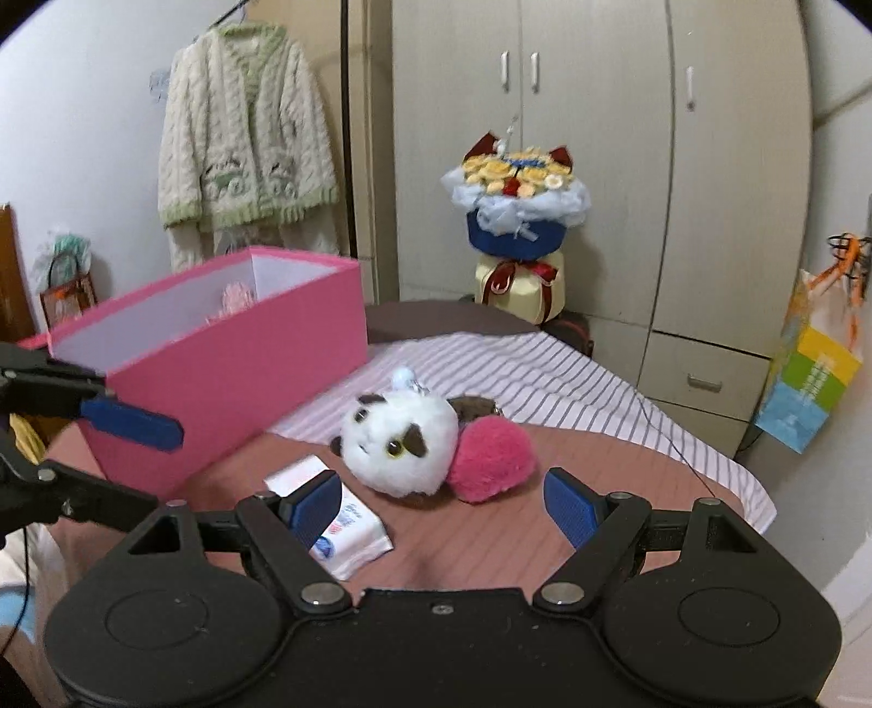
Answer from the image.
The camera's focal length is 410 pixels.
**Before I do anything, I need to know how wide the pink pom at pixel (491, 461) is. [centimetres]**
~6cm

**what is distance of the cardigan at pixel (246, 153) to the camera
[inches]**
~35in

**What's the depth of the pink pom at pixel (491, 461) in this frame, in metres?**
~0.25m

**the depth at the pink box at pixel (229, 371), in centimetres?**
~28cm

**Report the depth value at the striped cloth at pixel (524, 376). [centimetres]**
~41cm

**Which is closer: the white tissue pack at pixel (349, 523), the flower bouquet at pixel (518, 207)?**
the white tissue pack

